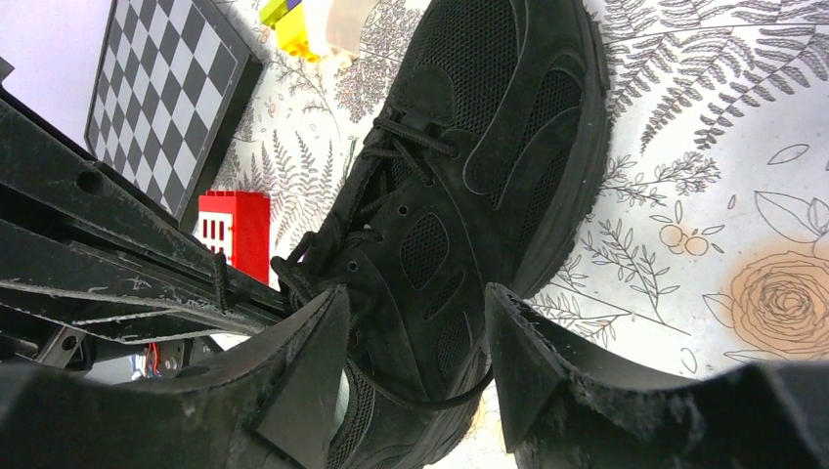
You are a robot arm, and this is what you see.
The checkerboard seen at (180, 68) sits 15.7 inches from the gripper's fingertips.
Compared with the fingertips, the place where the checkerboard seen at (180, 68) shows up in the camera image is higher.
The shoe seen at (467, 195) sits 1.8 inches from the gripper's fingertips.
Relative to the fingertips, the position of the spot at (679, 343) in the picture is lower.
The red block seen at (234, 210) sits 9.7 inches from the gripper's fingertips.
